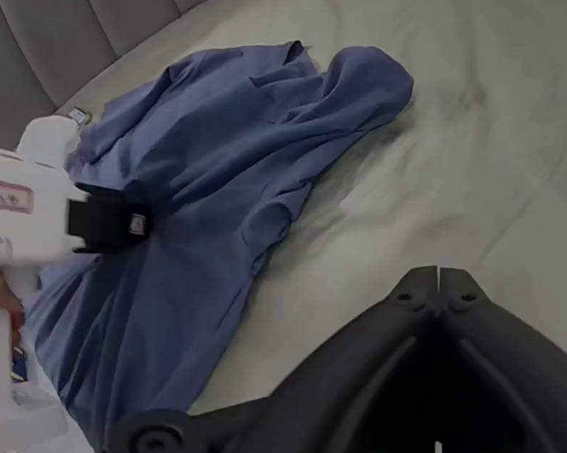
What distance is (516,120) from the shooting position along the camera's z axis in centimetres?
27.4

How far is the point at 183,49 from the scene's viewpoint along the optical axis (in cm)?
64.3

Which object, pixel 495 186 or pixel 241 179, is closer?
pixel 495 186

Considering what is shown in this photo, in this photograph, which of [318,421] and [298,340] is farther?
[298,340]

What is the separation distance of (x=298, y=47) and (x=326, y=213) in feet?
0.887

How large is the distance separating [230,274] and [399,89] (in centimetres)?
19.6

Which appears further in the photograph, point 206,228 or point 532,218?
point 206,228

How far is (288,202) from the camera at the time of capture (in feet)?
1.011

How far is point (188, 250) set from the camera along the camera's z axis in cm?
33.7

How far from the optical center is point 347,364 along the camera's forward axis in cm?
7.8

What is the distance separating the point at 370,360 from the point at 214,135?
349 mm

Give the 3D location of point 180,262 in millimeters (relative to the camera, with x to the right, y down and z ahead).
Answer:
(-83, 31, 334)

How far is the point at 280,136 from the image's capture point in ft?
1.120

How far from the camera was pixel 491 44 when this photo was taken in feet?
1.117

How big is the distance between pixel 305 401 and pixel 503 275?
7.53 inches

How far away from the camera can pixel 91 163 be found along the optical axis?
19.77 inches

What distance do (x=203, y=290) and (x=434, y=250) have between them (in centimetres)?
16.7

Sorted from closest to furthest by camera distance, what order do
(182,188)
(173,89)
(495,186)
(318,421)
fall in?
(318,421) < (495,186) < (182,188) < (173,89)

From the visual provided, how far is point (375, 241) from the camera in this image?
0.271 m

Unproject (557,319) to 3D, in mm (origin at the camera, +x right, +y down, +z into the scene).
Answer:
(140, 60, 188)

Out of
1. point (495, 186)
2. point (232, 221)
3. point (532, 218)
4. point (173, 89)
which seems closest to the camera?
point (532, 218)

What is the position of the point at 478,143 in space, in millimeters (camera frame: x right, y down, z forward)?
(145, -59, 279)

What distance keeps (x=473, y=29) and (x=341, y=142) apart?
0.703ft
